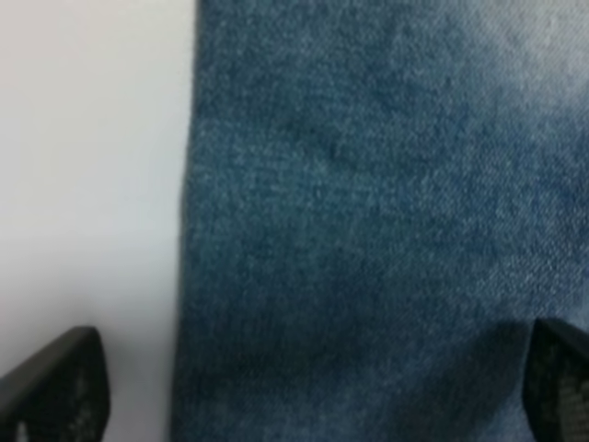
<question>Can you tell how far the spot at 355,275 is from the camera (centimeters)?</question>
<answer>12.3 centimeters.</answer>
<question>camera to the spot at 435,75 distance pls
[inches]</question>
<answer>4.7 inches.</answer>
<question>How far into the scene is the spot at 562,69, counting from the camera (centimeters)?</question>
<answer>12.4 centimeters.</answer>
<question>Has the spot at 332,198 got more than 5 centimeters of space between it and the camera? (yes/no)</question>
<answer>Yes.</answer>
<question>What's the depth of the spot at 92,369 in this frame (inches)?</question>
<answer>4.3 inches.</answer>
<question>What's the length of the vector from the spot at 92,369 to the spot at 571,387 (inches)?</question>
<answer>3.5 inches.</answer>
